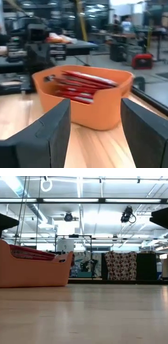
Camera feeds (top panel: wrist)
teleop check: sideways distance from claw to the filled bin at (119,77)?
A. left: 4.0 inches B. right: 4.0 inches

B.

would 6.3 inches of forward travel leave the gripper short of the filled bin at (119,77)
A. Yes B. No

A.

